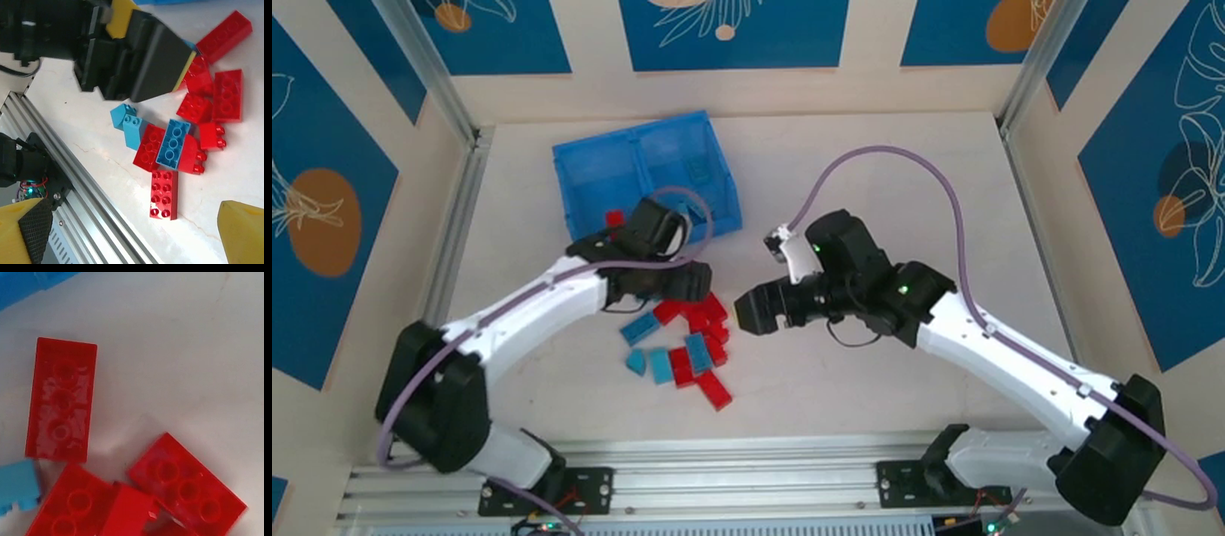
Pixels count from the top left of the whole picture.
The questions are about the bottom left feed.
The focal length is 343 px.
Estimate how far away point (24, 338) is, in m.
0.20
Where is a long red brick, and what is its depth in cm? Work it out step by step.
Pixel: (61, 398)
Opposite edges: (55, 461), (67, 341)
Span in pixels = √((67 − 55)² + (461 − 341)²) = 121 px
Real span ≈ 6.4 cm
Distance = focal length × real span ÷ span in pixels = 343 × 6.4 ÷ 121 = 18.1 cm
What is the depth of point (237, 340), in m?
0.22
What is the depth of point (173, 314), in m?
0.22
